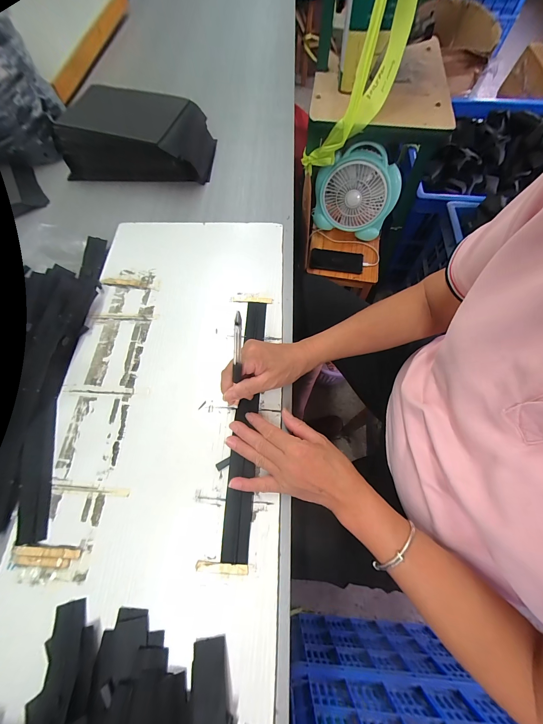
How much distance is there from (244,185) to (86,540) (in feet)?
2.114

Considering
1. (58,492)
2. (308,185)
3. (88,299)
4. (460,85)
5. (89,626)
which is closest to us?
(89,626)

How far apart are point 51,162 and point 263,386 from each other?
0.715m

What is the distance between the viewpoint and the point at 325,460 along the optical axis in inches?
12.52

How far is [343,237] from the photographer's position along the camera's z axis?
0.903m

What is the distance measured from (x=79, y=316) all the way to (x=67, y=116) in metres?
0.486

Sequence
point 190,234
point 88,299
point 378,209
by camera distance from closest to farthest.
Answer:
point 88,299
point 190,234
point 378,209

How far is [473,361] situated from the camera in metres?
0.247

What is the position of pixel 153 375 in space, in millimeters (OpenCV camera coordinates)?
(-171, 20, 400)

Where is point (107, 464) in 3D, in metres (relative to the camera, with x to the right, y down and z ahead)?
(-0.212, 0.133, 0.355)

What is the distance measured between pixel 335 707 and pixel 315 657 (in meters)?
0.161

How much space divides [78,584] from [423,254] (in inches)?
50.76

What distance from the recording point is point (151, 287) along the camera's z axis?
46.5 centimetres

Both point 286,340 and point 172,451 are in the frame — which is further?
point 286,340

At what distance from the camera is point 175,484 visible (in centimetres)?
34.4

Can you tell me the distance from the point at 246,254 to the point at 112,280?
23.2cm

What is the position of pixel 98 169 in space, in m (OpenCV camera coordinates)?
(-0.345, -0.382, 0.546)

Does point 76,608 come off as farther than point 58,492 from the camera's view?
No

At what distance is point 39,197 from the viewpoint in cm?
55.4

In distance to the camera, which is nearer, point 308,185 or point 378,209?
point 308,185

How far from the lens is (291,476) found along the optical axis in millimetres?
316

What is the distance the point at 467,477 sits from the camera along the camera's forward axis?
24.8cm

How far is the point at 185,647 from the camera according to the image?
285mm
